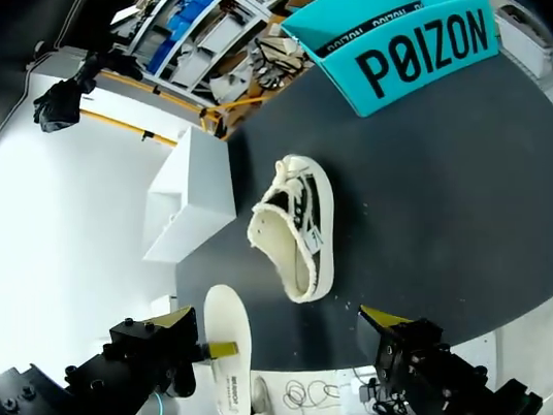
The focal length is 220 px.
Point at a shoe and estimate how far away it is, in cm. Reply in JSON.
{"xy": [297, 227], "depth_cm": 29.8}
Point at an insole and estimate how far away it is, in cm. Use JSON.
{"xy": [227, 318], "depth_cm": 31.5}
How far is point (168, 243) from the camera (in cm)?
58.4
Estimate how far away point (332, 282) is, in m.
0.340
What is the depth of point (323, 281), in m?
0.325
